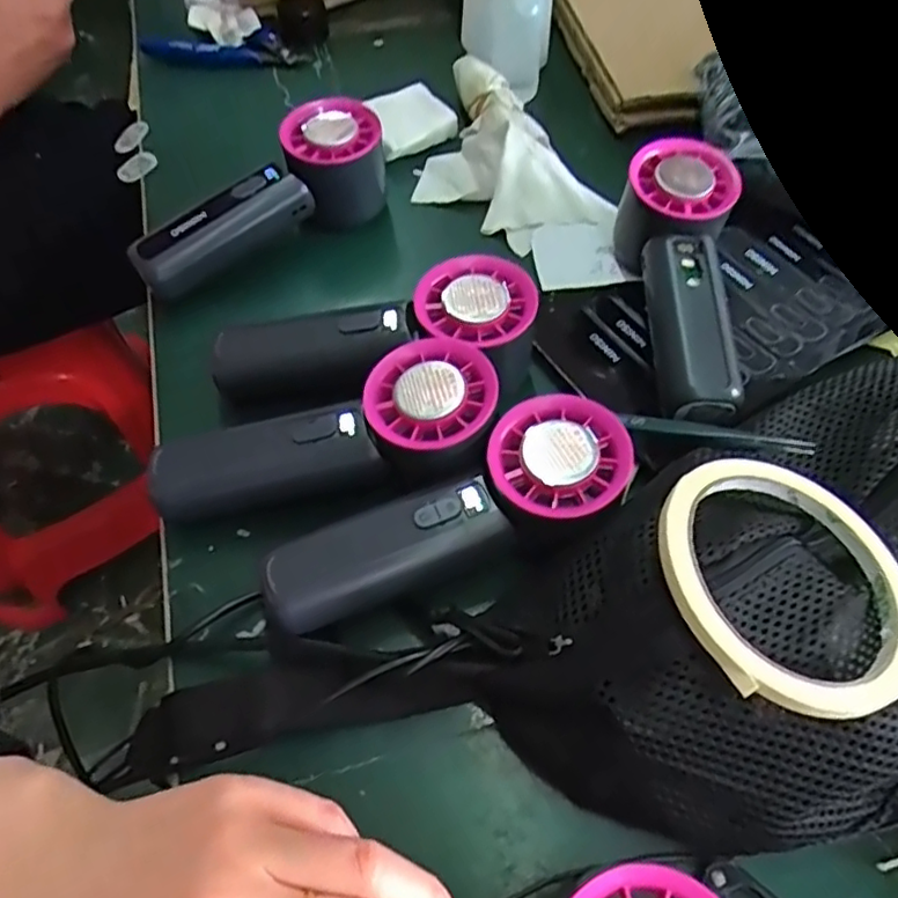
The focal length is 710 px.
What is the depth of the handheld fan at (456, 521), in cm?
30.0
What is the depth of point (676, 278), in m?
0.341
